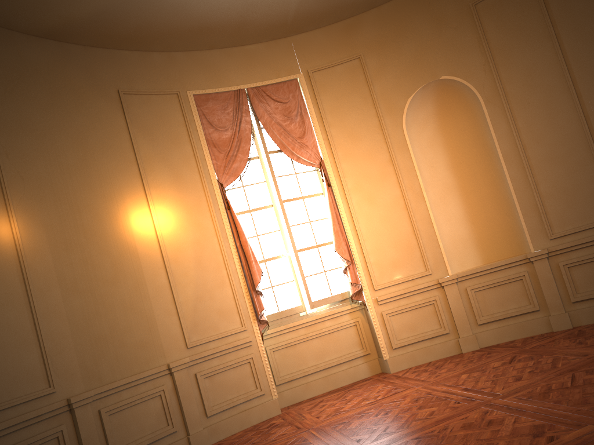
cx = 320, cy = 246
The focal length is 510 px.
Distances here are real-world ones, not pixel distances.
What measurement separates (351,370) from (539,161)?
3177 millimetres

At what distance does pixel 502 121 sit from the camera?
576 cm

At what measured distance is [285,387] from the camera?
19.4ft

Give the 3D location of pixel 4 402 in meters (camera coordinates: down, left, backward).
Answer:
(1.13, 2.28, -3.70)

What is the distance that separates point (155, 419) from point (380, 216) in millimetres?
3282

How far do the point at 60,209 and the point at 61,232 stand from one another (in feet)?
0.73

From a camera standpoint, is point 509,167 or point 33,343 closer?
point 33,343

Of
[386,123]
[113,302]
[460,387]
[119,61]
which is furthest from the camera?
[386,123]

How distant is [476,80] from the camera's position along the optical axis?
587cm

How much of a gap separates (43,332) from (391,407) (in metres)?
2.96

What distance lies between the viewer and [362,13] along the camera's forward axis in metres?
6.31

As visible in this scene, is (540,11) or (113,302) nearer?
(113,302)

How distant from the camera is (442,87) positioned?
622 cm

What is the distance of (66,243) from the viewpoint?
15.1 feet

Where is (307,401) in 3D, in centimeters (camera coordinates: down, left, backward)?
(175, 15, -577)

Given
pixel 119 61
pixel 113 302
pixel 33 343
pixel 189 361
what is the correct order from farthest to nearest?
pixel 119 61 → pixel 189 361 → pixel 113 302 → pixel 33 343

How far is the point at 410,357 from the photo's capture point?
597 cm

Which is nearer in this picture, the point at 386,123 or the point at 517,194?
the point at 517,194

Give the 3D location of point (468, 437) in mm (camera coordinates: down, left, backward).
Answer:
(1191, -917, -3195)

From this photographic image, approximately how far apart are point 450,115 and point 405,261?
1.94m

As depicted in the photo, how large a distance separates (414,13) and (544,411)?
4792mm

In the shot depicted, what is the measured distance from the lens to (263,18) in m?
5.80

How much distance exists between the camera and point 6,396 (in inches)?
148
